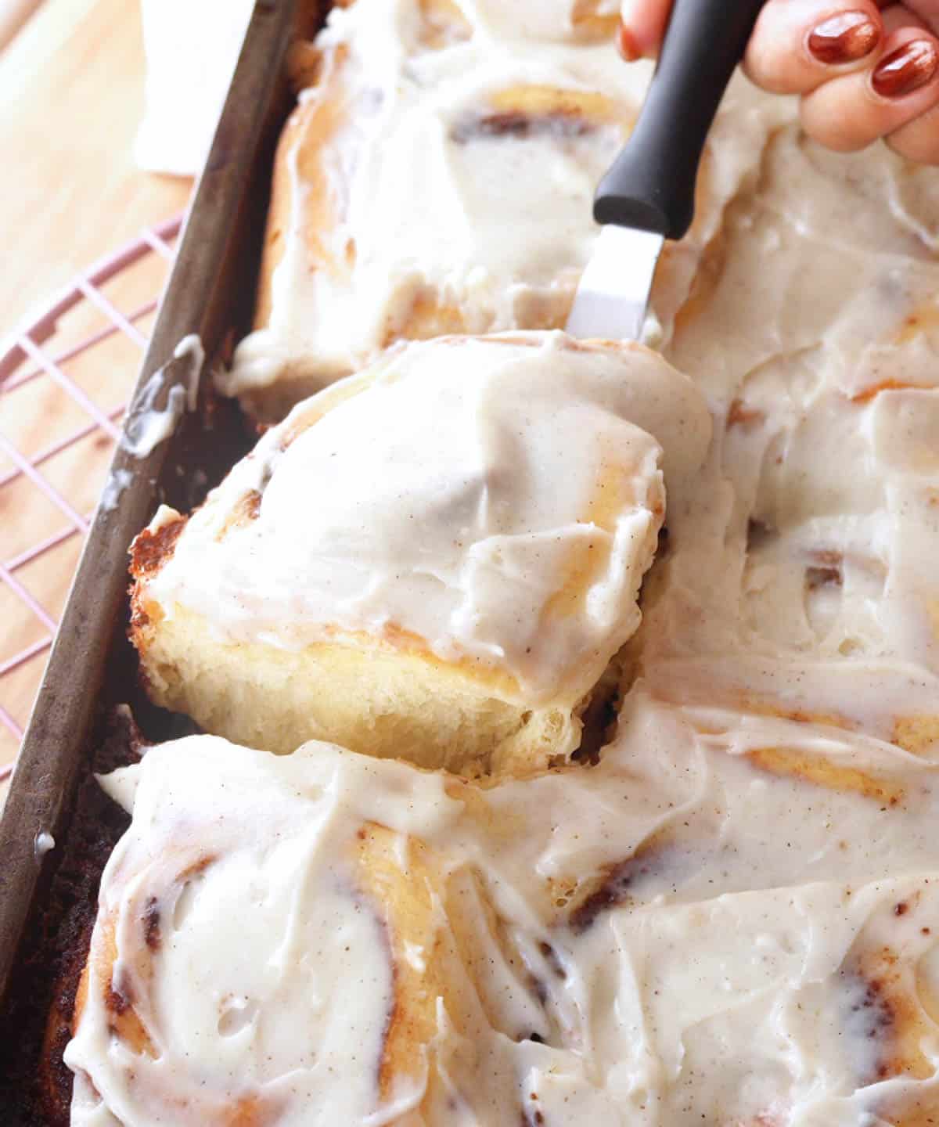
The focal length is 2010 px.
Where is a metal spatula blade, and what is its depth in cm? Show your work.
Pixel: (616, 286)
Edges: (594, 336), (639, 231)
Span in pixels = sqrt((639 - 594)^2 + (336 - 231)^2) = 114 px
Physical span: about 2.2 cm
Depth = focal length * physical span / span in pixels = 2010 * 2.2 / 114 = 38.8 cm
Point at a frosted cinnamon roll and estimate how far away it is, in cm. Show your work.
Pixel: (425, 555)
Edges: (150, 690), (705, 415)
Span in pixels = sqrt((705 - 150)^2 + (690 - 415)^2) = 619 px
Physical span: about 10.5 cm
Depth = focal length * physical span / span in pixels = 2010 * 10.5 / 619 = 34.1 cm
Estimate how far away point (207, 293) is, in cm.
40.1
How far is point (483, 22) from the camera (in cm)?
42.7
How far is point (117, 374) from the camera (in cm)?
49.1
